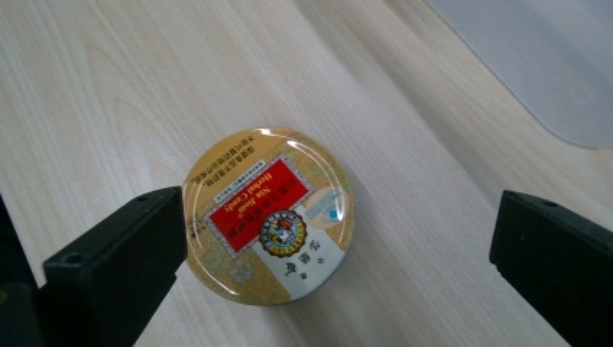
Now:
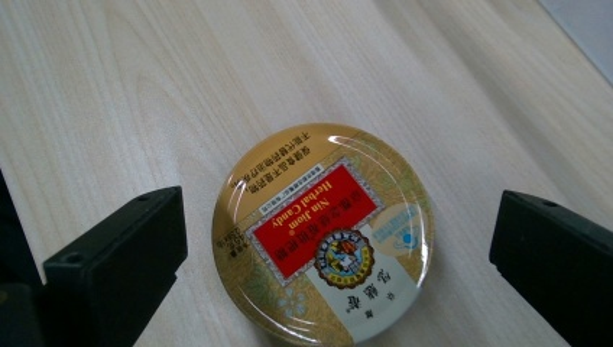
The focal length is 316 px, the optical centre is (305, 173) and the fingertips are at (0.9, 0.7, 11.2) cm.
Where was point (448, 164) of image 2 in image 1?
[376, 156]
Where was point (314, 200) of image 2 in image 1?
[258, 189]
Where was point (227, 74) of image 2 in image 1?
[191, 93]
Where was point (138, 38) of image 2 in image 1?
[114, 67]
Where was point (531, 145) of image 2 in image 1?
[443, 137]
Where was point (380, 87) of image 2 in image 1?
[319, 97]
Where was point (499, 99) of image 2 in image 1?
[417, 101]
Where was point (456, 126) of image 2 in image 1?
[382, 125]
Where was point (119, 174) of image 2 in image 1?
[100, 181]
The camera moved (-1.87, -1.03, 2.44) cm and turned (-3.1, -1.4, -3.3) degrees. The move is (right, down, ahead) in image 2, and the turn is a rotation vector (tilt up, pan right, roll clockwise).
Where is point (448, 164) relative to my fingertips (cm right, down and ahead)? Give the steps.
In image 1: (376, 156)
Lens distortion: small
Corrected for the turn = (376, 156) rotated by (3.1, 1.4, 3.3) degrees = (386, 143)
Parallax in x = 386 - 448 = -62 px
Pixels from centre = 386 - 305 = 81 px
Depth = (focal length * move right - pixels from centre * move ahead) / parallax = (316 * (-1.87) - 81 * 2.44) / (-62) = (-590.92 - 197.64) / (-62) = -788.56 / (-62) = 12.7 cm
Right of the camera = (x - centre x) * depth / focal length = (448 - 305) * 12.7 / 316 = 5.7 cm
Down from the camera = (y - centre y) * depth / focal length = (164 - 173) * 12.7 / 316 = -0.4 cm
Offset = (right, down, depth) - fingertips = (5.7, -0.4, 12.7) - (0.9, 0.7, 11.2) = (4.8, -1.1, 1.5) cm
Between the fingers? no
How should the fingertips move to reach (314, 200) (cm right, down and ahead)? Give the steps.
In image 1: (258, 189)
Lens distortion: small
Corrected for the turn = (258, 189) rotated by (3.1, 1.4, 3.3) degrees = (266, 169)
Parallax in x = 266 - 314 = -48 px
Pixels from centre = 266 - 305 = -39 px
Depth = (focal length * move right - pixels from centre * move ahead) / parallax = (316 * (-1.87) - (-39) * 2.44) / (-48) = (-590.92 - (-95.16)) / (-48) = -495.76 / (-48) = 10.3 cm
Right of the camera = (x - centre x) * depth / focal length = (314 - 305) * 10.3 / 316 = 0.3 cm
Down from the camera = (y - centre y) * depth / focal length = (200 - 173) * 10.3 / 316 = 0.9 cm
Offset = (right, down, depth) - fingertips = (0.3, 0.9, 10.3) - (0.9, 0.7, 11.2) = (-0.6, 0.2, -0.9) cm
Between the fingers? yes
